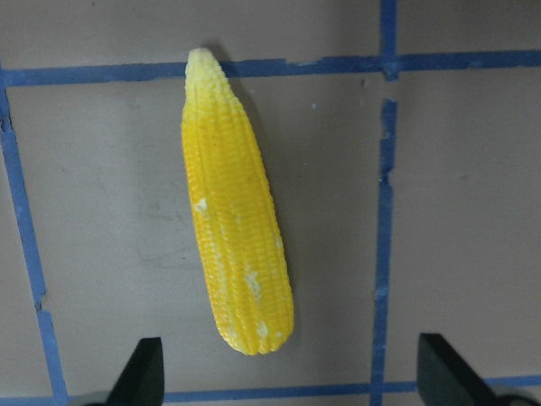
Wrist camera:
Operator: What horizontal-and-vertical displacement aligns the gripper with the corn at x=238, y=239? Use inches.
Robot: left 0.9 inches, up 0.9 inches
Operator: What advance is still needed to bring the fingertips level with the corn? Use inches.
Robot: about 3.4 inches
